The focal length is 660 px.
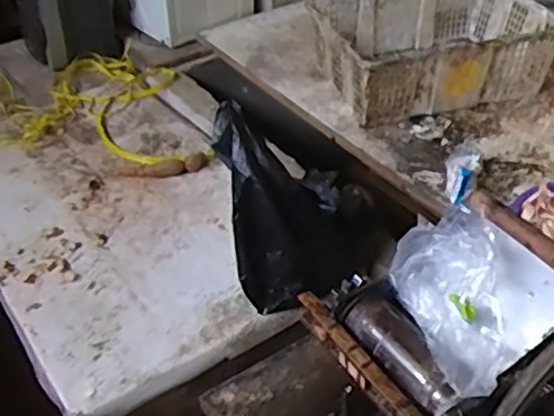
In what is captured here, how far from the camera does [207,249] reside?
1.181 metres

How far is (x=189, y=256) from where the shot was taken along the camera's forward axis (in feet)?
3.840

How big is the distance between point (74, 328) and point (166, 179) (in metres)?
0.404

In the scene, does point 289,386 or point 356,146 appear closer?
point 289,386

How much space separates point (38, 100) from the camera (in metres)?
1.656

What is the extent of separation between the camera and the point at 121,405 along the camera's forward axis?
93.3 centimetres

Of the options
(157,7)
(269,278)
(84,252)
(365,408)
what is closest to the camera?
(365,408)

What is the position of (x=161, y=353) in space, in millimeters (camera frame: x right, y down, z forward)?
(-176, 221, 993)

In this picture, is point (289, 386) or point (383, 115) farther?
point (383, 115)

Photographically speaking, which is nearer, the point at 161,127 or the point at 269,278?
the point at 269,278

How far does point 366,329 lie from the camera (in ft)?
2.312

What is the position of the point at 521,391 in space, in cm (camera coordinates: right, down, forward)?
(20.0, 15.1, 56.2)

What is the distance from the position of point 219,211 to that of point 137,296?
0.253 meters

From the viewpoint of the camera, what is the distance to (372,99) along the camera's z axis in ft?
4.475

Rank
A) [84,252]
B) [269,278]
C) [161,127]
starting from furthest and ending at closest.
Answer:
1. [161,127]
2. [84,252]
3. [269,278]

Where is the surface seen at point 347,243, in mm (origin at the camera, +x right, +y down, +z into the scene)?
(110, 56, 1052)

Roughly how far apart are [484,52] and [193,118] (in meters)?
0.624

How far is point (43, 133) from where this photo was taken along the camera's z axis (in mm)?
1478

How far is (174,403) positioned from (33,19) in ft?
3.758

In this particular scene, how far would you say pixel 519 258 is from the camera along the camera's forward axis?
28.18 inches

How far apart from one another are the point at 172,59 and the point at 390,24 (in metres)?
0.556

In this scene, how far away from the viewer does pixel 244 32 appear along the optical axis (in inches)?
68.22

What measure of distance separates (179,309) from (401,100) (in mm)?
659
